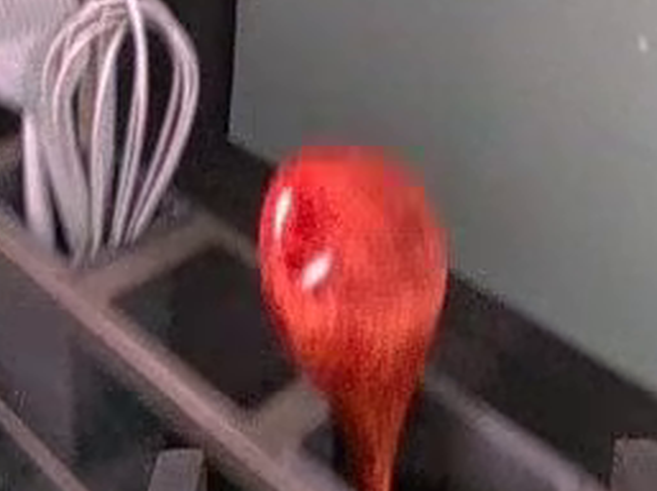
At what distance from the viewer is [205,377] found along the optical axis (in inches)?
11.60

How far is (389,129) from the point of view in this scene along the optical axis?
0.985 meters

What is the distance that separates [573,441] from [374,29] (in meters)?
0.531

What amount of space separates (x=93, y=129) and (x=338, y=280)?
9.9cm

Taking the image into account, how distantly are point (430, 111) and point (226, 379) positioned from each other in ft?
2.214

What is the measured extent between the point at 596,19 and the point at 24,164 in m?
0.563

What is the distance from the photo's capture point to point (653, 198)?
83.0 centimetres

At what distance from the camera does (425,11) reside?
89.0 centimetres

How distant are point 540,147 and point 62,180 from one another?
0.615 m

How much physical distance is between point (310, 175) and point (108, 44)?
0.088 m

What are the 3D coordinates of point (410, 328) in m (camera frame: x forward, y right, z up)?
(0.267, 0.021, -0.021)

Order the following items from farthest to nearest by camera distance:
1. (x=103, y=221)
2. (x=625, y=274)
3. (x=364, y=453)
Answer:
(x=625, y=274) → (x=103, y=221) → (x=364, y=453)

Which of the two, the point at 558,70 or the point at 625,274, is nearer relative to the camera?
the point at 558,70

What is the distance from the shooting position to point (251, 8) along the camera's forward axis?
3.379 ft

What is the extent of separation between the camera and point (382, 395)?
0.891 feet

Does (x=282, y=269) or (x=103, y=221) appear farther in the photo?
(x=103, y=221)

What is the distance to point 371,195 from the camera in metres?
0.262

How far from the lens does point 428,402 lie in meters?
0.293

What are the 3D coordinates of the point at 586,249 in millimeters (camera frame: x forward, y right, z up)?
(899, 229, -2)

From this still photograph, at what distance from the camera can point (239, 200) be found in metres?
0.632

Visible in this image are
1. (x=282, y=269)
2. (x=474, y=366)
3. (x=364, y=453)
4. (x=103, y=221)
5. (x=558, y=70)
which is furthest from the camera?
(x=558, y=70)

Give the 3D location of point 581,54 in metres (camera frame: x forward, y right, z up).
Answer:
(0.809, 0.207, 0.156)

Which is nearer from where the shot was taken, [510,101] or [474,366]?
[474,366]
